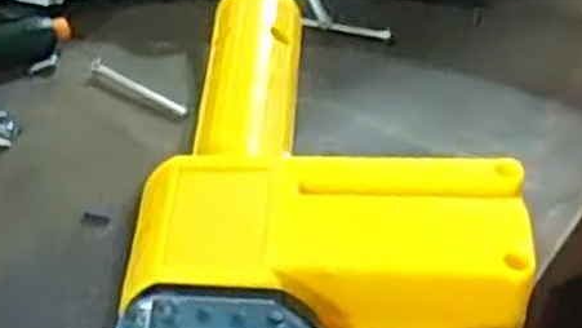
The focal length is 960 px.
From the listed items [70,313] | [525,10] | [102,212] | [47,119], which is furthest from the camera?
[525,10]

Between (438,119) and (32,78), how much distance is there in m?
0.176

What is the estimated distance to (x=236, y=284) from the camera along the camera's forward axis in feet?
0.849

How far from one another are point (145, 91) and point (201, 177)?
0.135 metres

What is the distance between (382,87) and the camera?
0.409 m

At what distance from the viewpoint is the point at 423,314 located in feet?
0.890

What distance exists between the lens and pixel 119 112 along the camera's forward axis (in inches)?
15.68

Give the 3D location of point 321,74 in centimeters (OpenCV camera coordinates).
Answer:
(1.3, -3.8, 41.6)

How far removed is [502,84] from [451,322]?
15.9 centimetres

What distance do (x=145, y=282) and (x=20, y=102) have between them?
17.2 centimetres

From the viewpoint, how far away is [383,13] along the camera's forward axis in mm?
455

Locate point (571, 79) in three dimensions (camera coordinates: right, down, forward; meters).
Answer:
(0.115, -0.035, 0.412)

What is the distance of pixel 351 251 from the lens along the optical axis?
0.861 feet

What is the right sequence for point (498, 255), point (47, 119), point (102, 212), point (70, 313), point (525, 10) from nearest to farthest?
point (498, 255) < point (70, 313) < point (102, 212) < point (47, 119) < point (525, 10)

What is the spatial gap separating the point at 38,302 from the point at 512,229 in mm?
156

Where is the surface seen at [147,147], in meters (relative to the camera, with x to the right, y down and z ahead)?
(-0.057, -0.006, 0.379)

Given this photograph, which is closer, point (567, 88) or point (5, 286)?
point (5, 286)

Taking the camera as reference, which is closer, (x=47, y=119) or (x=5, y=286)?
(x=5, y=286)

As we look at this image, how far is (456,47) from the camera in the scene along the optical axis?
438 millimetres

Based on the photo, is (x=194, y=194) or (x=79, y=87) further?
(x=79, y=87)

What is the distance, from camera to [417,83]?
1.347ft

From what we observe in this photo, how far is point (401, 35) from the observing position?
44.1 cm

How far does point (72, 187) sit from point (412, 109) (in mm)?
140
